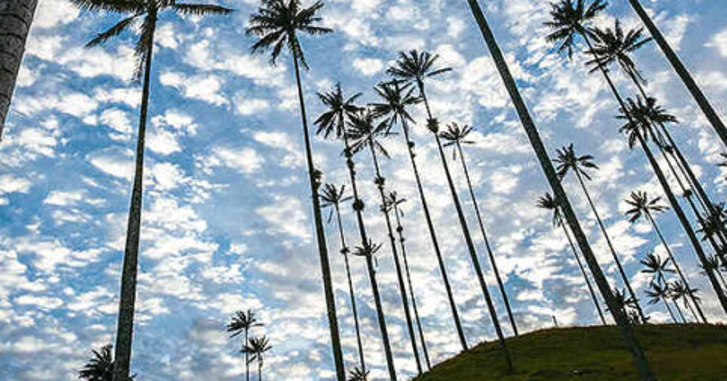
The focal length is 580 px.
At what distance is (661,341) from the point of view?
46.7 metres

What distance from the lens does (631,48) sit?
130 feet

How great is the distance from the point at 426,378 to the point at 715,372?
19.9m

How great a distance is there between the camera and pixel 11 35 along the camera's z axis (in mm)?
3889

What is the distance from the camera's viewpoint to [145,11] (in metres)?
20.0

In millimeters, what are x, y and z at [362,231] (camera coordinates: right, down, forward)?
(-738, 2566, 44444)

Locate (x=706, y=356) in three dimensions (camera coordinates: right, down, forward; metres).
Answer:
(17.07, 8.09, 37.48)

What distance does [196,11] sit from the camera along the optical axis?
853 inches

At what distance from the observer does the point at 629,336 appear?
22247mm

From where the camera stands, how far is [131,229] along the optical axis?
57.6ft

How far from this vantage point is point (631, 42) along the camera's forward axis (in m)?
39.6

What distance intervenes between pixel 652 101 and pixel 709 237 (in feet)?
56.1

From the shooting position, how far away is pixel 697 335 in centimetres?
4916

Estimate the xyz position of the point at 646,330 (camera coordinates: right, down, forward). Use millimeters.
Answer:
(20154, 9803, 52610)

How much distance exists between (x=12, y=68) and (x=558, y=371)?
3605 cm
